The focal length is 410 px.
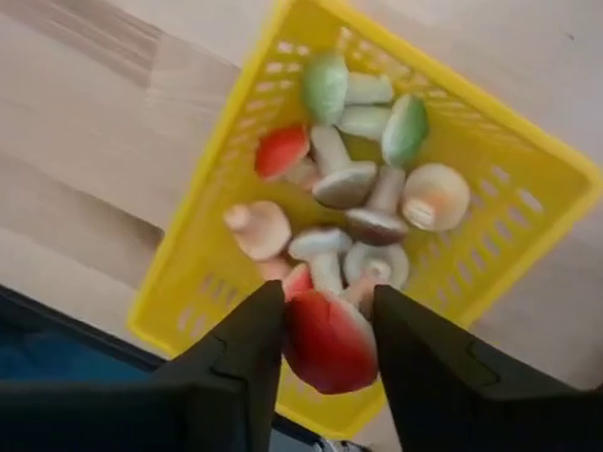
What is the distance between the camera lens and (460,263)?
165 millimetres

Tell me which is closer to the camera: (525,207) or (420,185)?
(525,207)

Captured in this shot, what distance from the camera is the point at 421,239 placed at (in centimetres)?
19.0

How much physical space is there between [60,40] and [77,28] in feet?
0.035

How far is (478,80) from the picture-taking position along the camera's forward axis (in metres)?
0.166

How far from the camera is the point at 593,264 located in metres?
0.193

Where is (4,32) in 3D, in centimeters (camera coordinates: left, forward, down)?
(13.6, 18.3, -8.9)

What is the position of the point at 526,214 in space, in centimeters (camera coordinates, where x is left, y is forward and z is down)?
(-7.8, 14.2, -0.4)

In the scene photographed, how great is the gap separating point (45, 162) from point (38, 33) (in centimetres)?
6.2

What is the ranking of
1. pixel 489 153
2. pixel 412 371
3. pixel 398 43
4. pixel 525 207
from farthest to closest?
pixel 489 153, pixel 525 207, pixel 398 43, pixel 412 371

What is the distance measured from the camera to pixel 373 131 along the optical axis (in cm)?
15.8

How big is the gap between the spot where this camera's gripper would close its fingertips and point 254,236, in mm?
81

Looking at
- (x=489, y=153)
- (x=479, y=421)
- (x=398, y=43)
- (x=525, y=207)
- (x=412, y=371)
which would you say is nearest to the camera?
(x=479, y=421)

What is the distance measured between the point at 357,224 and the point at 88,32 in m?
0.145

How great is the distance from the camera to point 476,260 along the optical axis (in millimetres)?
157

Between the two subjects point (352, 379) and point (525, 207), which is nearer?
point (352, 379)

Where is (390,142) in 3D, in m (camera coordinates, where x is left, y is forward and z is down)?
(-0.033, 0.153, -0.031)

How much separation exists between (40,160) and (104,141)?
0.040 m

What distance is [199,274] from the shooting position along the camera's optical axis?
0.685 feet

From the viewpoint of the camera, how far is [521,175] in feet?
0.486

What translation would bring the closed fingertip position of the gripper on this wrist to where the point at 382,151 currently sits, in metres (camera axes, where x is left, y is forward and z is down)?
(-0.022, 0.048, -0.048)

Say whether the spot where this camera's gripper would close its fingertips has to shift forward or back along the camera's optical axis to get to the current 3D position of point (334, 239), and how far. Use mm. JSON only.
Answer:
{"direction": "forward", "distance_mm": 72}

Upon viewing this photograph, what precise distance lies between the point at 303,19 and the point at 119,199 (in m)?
0.139

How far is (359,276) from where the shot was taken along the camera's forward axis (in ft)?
0.600

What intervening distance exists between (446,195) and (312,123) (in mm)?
62

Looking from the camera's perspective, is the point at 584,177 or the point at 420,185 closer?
the point at 584,177

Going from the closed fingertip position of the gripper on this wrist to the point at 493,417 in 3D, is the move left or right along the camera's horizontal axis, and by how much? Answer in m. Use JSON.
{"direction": "right", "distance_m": 0.017}
